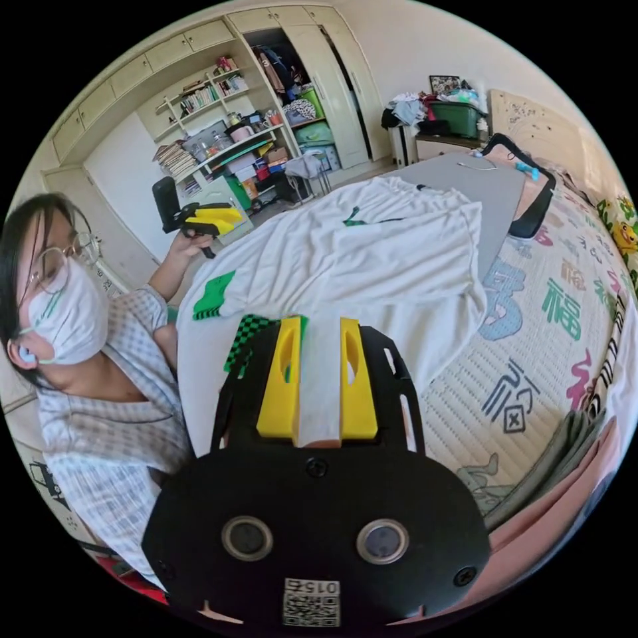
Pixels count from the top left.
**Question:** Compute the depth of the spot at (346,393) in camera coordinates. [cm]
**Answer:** about 7.1cm

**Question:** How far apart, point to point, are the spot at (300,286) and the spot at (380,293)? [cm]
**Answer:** about 12.8cm

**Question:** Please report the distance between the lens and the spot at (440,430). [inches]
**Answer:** about 5.8in

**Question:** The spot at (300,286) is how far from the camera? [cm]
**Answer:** about 30.0cm

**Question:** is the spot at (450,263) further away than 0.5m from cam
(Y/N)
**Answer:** N

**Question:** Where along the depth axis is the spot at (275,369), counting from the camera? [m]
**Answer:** about 0.081m

